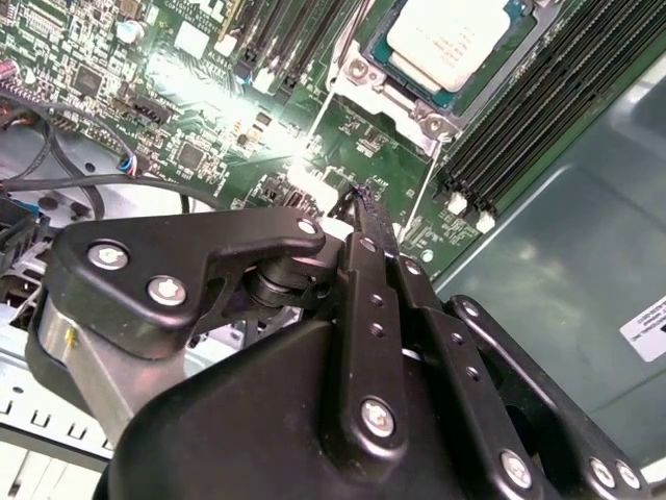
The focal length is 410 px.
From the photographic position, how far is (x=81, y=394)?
80 millimetres

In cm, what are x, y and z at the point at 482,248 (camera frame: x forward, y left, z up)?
(24.3, -8.9, -0.1)

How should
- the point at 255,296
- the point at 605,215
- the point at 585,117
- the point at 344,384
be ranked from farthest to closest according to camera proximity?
the point at 585,117 > the point at 605,215 > the point at 255,296 > the point at 344,384

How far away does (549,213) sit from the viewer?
0.209 meters

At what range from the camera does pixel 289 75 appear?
0.193 meters

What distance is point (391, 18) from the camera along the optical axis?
0.183m

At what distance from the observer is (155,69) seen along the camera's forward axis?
0.655ft

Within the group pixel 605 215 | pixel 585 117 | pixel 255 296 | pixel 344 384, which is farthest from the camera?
pixel 585 117

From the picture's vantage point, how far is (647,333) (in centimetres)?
13.9

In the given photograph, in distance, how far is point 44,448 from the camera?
0.745 feet

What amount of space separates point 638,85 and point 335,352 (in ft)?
0.698

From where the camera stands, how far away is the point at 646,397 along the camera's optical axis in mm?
129

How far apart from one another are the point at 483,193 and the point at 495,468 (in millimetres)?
184

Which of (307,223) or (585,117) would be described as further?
(585,117)

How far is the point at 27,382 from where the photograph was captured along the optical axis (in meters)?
0.201

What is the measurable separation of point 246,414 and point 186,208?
202 mm

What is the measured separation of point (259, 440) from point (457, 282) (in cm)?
20.6

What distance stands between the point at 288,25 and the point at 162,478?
187 millimetres

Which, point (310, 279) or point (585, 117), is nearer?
point (310, 279)

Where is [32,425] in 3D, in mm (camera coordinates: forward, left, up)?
(218, 160, -96)

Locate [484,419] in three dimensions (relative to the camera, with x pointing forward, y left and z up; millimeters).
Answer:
(75, -28, -32)

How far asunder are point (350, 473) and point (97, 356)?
0.046 metres

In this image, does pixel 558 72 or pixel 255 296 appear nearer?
pixel 255 296
